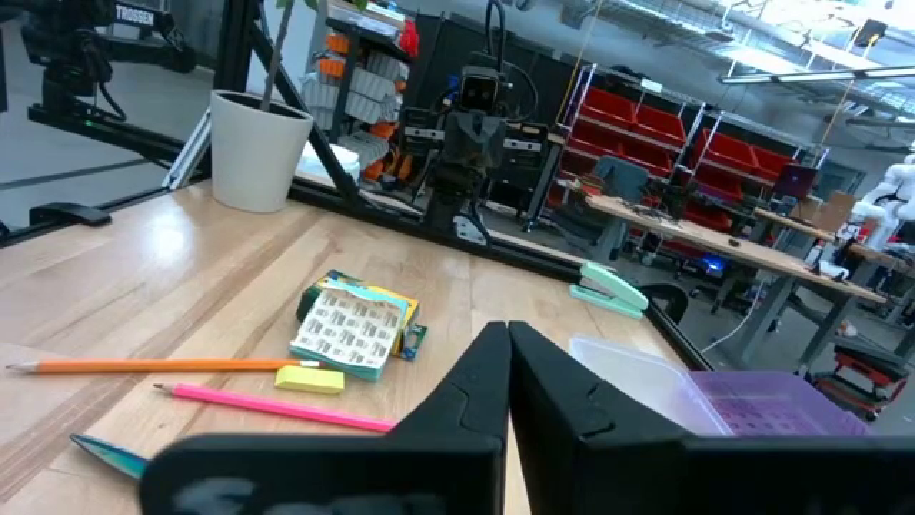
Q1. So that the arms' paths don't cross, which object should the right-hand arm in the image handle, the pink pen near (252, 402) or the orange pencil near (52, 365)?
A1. the pink pen

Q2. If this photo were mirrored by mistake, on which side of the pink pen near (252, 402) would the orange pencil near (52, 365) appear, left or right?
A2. right

